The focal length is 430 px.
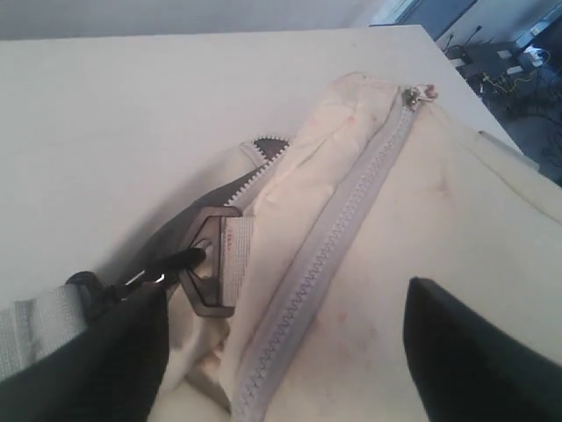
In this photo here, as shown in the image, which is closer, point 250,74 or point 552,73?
point 250,74

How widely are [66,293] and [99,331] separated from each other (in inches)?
5.02

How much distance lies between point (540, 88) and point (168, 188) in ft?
7.640

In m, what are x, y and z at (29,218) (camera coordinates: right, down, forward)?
(-0.142, 0.015, 0.247)

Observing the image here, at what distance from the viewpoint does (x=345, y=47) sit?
1.765 ft

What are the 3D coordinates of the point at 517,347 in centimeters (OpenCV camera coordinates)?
(4.5, 3.0, 8.3)

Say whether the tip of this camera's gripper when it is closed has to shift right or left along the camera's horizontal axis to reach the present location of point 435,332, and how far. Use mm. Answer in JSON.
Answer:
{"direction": "right", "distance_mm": 34}

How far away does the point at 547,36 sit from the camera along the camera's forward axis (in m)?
2.073

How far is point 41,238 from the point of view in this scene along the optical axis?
24.3 cm

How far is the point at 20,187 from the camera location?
0.255m

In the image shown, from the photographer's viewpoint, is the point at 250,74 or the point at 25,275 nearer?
the point at 25,275

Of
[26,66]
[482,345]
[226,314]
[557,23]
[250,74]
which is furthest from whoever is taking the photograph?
[557,23]

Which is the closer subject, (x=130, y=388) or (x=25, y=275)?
(x=130, y=388)

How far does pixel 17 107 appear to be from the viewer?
0.282 m

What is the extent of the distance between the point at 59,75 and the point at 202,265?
0.654 feet

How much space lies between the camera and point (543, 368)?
2.97 inches

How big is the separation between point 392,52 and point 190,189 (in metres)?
0.409

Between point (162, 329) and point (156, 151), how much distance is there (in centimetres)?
21.7

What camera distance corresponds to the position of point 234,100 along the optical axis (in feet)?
1.254

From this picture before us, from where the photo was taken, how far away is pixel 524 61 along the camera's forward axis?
7.059ft

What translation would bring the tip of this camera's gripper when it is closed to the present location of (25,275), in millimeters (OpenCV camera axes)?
(-135, 12, 109)

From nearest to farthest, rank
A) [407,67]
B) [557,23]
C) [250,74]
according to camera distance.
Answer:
[250,74] → [407,67] → [557,23]

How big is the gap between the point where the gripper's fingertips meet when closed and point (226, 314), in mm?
81

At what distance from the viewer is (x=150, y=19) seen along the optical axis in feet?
1.354

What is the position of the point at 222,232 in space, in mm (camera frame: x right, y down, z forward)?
(-27, 19, 201)

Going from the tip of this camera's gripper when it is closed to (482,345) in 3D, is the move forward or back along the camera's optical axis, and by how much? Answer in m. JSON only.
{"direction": "back", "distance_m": 0.037}

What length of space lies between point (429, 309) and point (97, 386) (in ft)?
0.236
